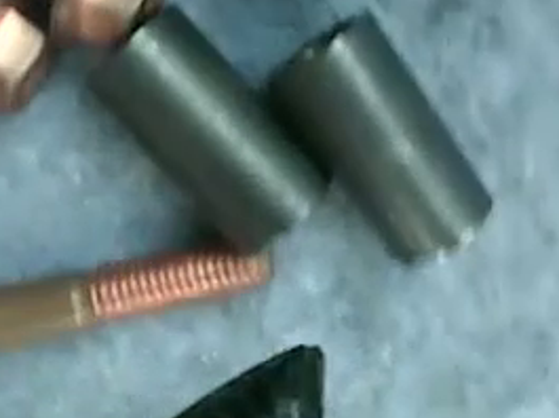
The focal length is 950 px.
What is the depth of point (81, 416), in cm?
16.0
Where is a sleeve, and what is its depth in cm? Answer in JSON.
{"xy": [382, 134], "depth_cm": 13.1}
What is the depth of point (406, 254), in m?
0.139
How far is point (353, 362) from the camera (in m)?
0.158
